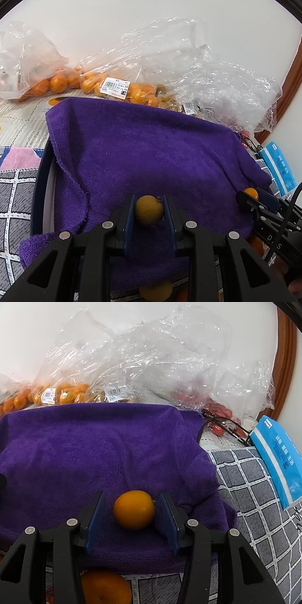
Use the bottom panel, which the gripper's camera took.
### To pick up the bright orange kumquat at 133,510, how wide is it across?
3.4 cm.

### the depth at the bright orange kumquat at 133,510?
10.5 cm.

